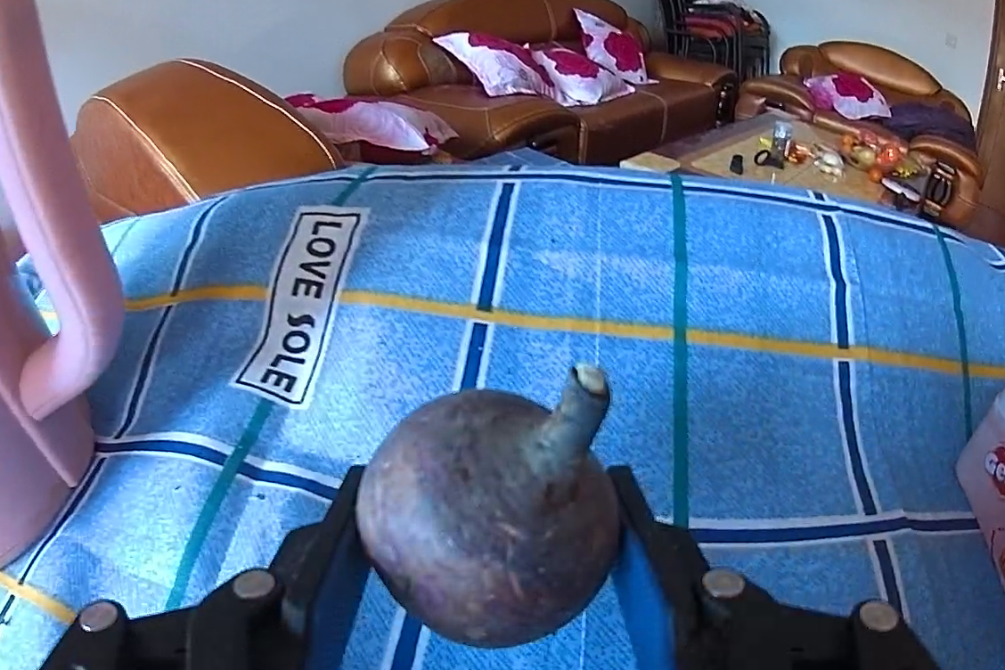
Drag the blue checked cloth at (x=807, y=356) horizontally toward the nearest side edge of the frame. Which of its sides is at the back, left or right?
left
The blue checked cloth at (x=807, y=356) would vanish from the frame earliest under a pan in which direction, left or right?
left
